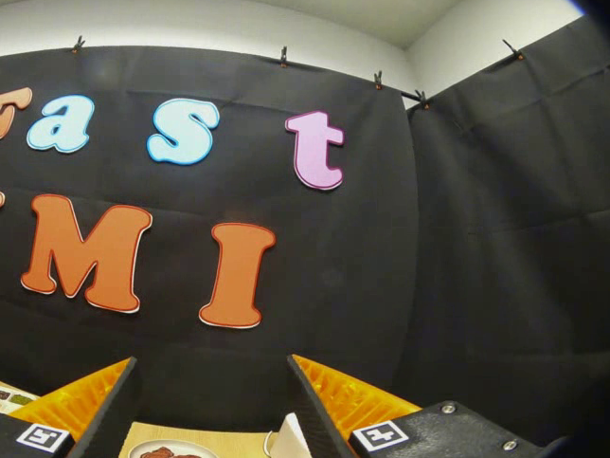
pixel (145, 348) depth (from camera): 649 millimetres
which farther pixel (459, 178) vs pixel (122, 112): pixel (459, 178)
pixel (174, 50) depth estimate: 787 millimetres
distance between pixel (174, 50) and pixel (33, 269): 906 millimetres
